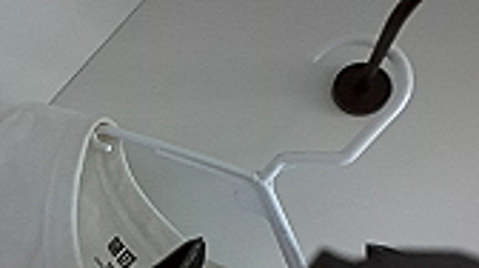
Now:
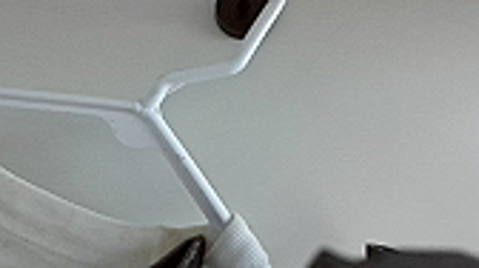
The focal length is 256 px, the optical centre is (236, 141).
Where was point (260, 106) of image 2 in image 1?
[370, 183]
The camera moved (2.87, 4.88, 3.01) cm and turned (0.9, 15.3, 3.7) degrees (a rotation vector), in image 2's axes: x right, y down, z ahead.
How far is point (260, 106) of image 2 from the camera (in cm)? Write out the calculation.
In image 1: (370, 183)
Lens distortion: small
With the camera's turn undone = (370, 183) rotated by (-0.9, -15.3, -3.7) degrees = (294, 177)
Parallax in y = 177 - 106 = 71 px
Pixels from centre = 177 - 141 = 36 px
Depth = (focal length * move down - pixels from centre * move ahead) / parallax = (256 * 4.88 - 36 * 3.01) / 71 = (1249.28 - 108.36) / 71 = 1140.92 / 71 = 16.1 cm
